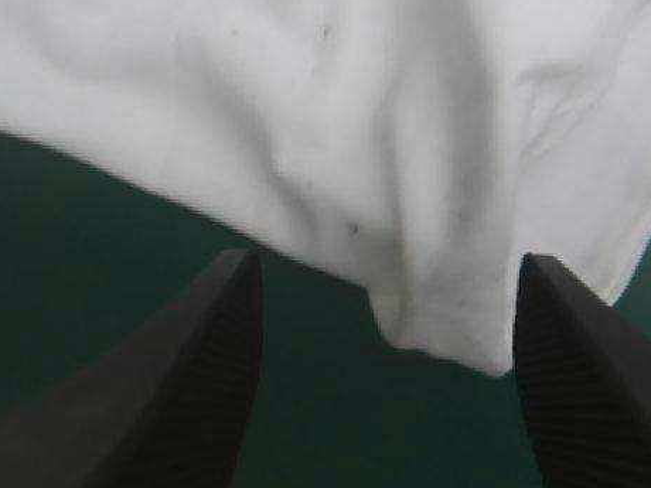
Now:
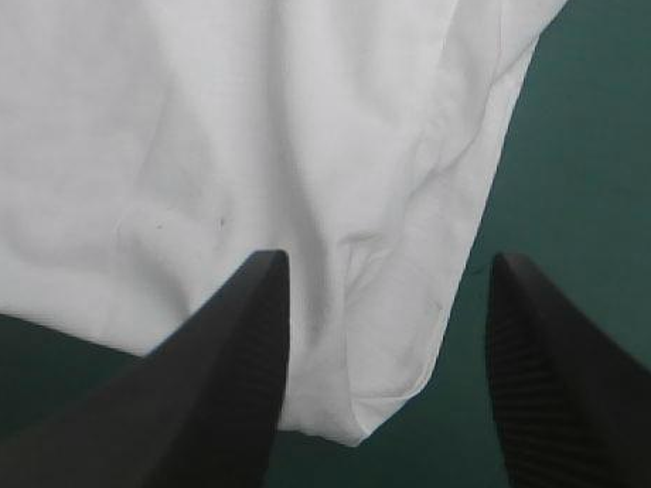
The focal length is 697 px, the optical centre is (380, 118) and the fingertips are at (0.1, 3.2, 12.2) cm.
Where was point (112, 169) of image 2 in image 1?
out of view
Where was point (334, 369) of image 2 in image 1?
[485, 281]
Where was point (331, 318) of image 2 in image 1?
[493, 200]
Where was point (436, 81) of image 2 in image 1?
out of view
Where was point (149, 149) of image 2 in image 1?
out of view
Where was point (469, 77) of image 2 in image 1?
out of view
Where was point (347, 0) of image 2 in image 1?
out of view
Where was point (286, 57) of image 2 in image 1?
out of view
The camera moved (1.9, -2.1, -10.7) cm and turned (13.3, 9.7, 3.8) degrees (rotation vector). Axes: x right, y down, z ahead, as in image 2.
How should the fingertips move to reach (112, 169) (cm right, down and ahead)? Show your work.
In image 1: out of view, so can't triangulate
Depth ≈ 29.1 cm
Right of the camera = (x - centre x) · depth / focal length = (112 - 380) · 29.1 / 697 = -11.2 cm
Down from the camera = (y - centre y) · depth / focal length = (169 - 118) · 29.1 / 697 = 2.1 cm
From the fingertips = (right, down, depth) - fingertips = (-11.2, 2.1, 29.1) - (0.1, 3.2, 12.2) = (-11.3, -1.1, 16.9) cm
Is that point where the fingertips would close? no
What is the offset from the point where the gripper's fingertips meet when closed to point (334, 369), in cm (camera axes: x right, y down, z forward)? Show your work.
In image 1: (485, 281)
Lens distortion: small
Corrected for the turn = (485, 281) rotated by (-13.3, -9.7, -3.8) degrees = (387, 458)
Parallax in y = 458 - 369 = 89 px
Pixels from centre = 458 - 118 = 340 px
Depth = (focal length · move down - pixels from centre · move ahead) / parallax = (697 · (-2.1) - 340 · (-10.7)) / 89 = (-1463.7 - (-3638)) / 89 = 2174.3 / 89 = 24.4 cm
Right of the camera = (x - centre x) · depth / focal length = (334 - 380) · 24.4 / 697 = -1.6 cm
Down from the camera = (y - centre y) · depth / focal length = (369 - 118) · 24.4 / 697 = 8.8 cm
From the fingertips = (right, down, depth) - fingertips = (-1.6, 8.8, 24.4) - (0.1, 3.2, 12.2) = (-1.7, 5.6, 12.2) cm
Is that point where the fingertips would close? no
